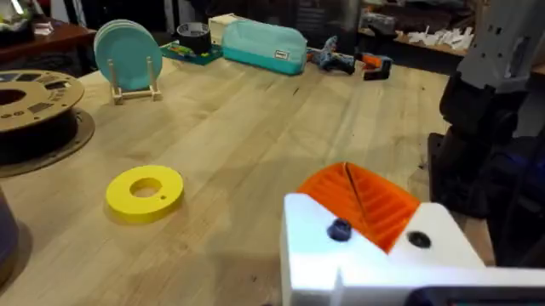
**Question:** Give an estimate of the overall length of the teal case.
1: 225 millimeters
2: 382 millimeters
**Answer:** 1

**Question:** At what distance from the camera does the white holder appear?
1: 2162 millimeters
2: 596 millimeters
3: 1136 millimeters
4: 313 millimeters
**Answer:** 2

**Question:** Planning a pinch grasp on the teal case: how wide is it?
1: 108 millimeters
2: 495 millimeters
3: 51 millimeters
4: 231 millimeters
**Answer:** 1

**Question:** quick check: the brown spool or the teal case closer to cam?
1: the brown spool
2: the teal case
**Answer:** 1

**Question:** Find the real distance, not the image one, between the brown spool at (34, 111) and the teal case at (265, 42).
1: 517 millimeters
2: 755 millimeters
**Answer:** 1

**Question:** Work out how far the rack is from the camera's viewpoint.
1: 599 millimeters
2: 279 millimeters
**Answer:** 1

